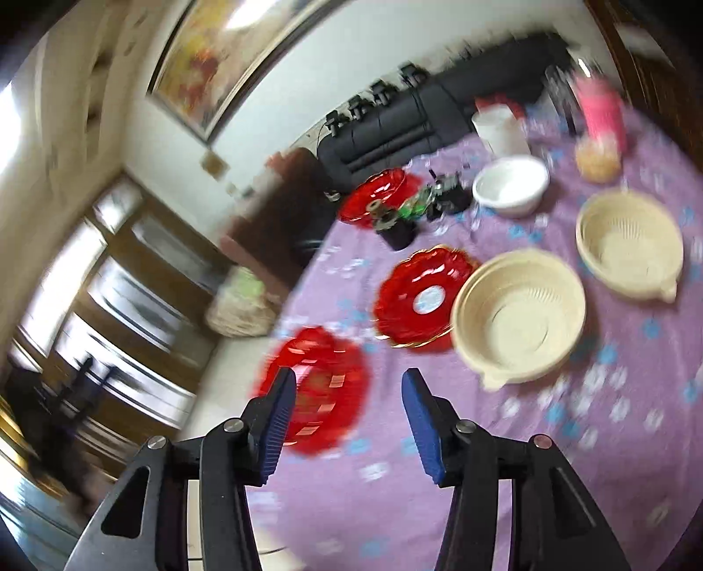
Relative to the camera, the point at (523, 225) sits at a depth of 0.31 metres.
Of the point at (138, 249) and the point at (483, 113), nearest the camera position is the point at (483, 113).
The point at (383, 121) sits 1.25 metres from the camera.
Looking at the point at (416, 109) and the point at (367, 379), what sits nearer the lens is the point at (367, 379).
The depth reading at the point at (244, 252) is 1.39 metres.
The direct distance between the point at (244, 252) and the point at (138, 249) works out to 2.18 metres.
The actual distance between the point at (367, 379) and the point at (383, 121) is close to 1.44 metres.
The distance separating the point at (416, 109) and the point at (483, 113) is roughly 1.01 metres.
